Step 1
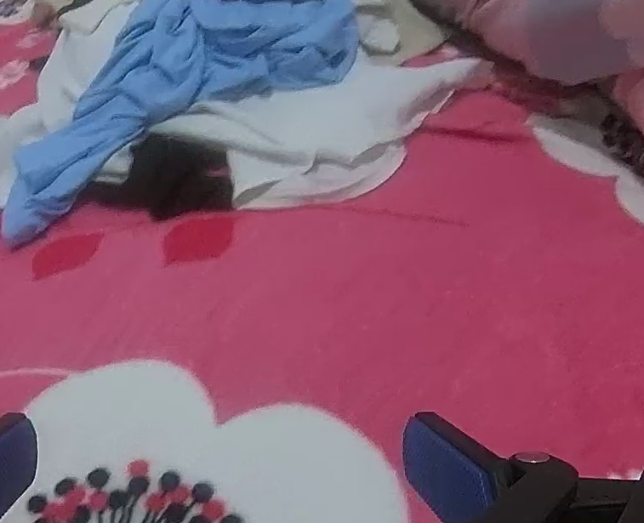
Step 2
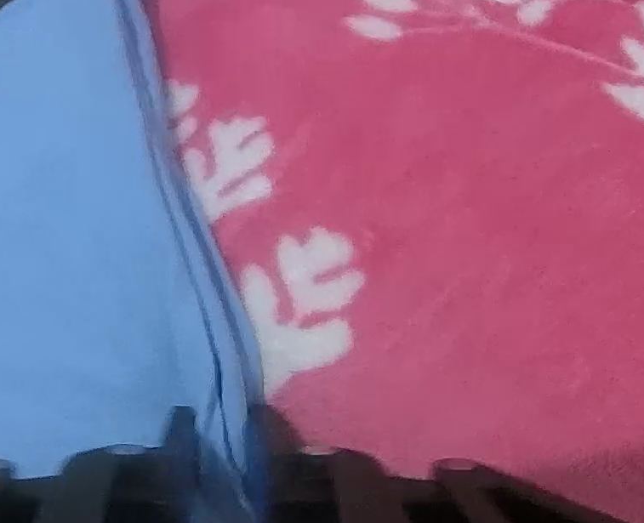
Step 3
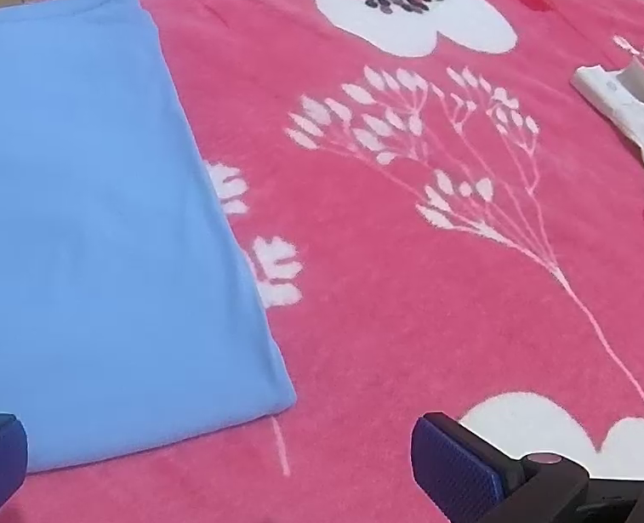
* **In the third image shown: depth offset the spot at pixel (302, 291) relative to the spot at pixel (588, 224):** -0.11 metres
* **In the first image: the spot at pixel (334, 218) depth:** 0.40 metres
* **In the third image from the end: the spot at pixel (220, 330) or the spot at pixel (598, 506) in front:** the spot at pixel (598, 506)
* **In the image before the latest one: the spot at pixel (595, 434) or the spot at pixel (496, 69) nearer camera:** the spot at pixel (595, 434)
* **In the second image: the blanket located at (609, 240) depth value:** 0.14 metres
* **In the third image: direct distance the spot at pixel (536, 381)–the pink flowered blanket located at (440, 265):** 0.08 metres
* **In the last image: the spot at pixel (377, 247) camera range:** 0.34 metres
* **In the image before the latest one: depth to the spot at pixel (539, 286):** 0.14 metres
